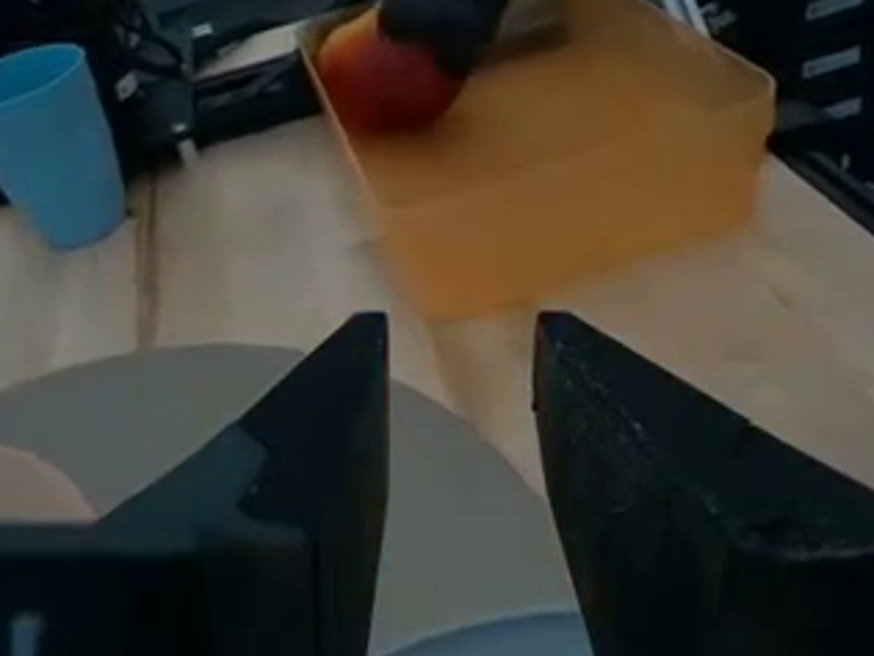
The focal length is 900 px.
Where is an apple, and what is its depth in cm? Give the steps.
Pixel: (394, 89)
Edge pixels: (326, 37), (429, 126)
Span in the image = √((429 - 326)² + (126 - 37)²) = 136 px
True span ≈ 8.2 cm
Depth = focal length · true span / span in the image = 900 · 8.2 / 136 = 54.3 cm
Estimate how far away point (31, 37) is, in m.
0.544
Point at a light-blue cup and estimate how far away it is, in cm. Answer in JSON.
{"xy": [23, 103], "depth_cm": 48.1}
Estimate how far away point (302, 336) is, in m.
0.423
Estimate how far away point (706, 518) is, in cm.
6.1
